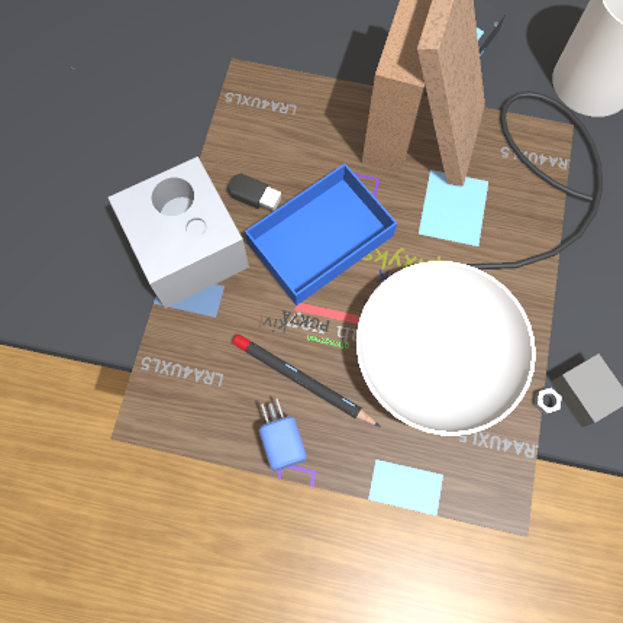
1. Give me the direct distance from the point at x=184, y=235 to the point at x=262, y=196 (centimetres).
10.3
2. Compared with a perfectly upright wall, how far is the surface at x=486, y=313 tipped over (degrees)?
47
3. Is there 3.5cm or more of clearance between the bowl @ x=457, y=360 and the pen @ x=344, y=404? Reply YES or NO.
NO
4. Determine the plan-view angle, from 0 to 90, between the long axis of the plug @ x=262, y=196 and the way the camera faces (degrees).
67
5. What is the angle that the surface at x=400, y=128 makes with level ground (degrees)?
90
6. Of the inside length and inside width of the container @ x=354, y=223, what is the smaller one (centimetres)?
7.3
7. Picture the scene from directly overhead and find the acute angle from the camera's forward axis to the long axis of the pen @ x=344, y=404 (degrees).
60
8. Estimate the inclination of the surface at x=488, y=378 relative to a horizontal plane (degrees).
34
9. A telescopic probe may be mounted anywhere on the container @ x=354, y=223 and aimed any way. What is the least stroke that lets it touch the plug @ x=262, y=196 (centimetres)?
1.0
